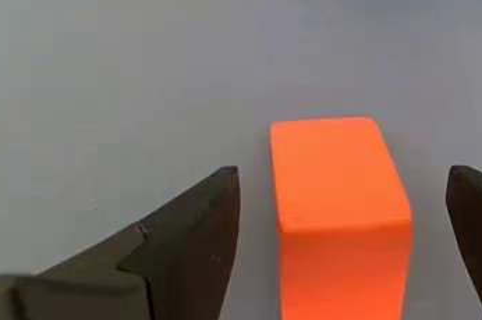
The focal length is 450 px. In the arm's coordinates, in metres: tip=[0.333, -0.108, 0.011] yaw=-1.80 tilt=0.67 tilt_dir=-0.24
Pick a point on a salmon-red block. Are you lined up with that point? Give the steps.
Salmon-red block: at (337, 219)
Where the gripper would land if it went straight down: (344, 182)
Gap right in the picture ~ -0.003 m
Gap up in the picture ~ -0.010 m
Picture right, in the arm's axes = (cos(yaw), sin(yaw)) = (cos(-1.80), sin(-1.80)) = (-0.227, -0.974)
Picture up, in the arm's axes = (-sin(yaw), cos(yaw)) = (0.974, -0.227)
Move = gap right * picture right + gap up * picture up = -0.003 * (-0.227, -0.974) + (-0.010) * (0.974, -0.227) = (-0.009, 0.005) m
Target = tip + move = (0.333, -0.108) + (-0.009, 0.005) = (0.324, -0.103) m
Length of the move = sqrt((-0.009)**2 + 0.005**2) = 0.010 m
Lined up (within 0.02 m)? 0.010 < 0.02, so yes
